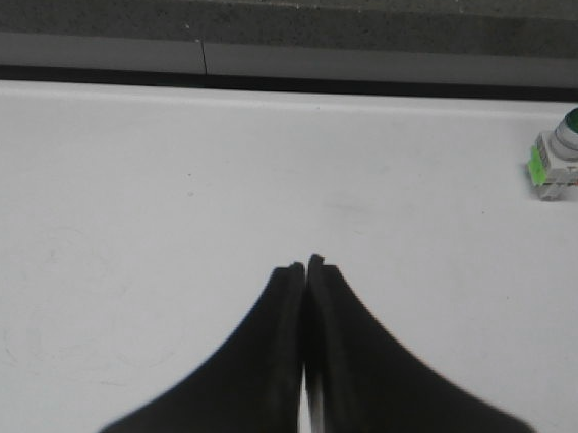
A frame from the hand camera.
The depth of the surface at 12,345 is 13.1 inches.
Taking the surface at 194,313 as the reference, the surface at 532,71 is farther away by 3.7 inches.
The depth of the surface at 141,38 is 15.8 inches.
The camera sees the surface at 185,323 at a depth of 13.5 inches.
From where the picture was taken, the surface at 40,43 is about 16.6 inches away.
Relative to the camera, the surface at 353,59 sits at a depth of 16.9 inches.
